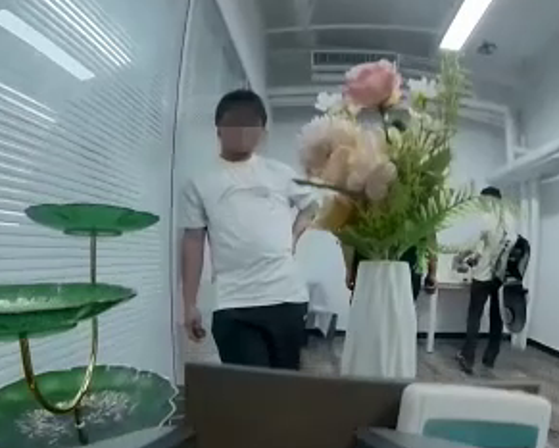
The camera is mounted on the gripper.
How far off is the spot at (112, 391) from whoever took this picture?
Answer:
Approximately 0.318m
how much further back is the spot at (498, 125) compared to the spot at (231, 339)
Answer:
Approximately 2.237m
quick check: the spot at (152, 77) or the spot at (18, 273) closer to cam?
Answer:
The spot at (18, 273)
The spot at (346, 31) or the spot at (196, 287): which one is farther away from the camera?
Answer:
The spot at (346, 31)
